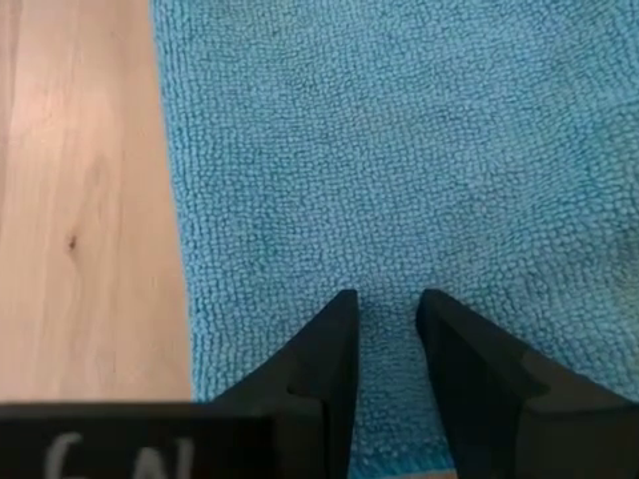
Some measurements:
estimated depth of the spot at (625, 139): 10.0 centimetres
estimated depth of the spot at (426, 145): 11.1 centimetres
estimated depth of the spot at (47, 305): 12.2 centimetres
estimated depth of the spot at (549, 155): 10.6 centimetres
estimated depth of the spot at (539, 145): 10.7 centimetres
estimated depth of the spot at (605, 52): 10.7 centimetres
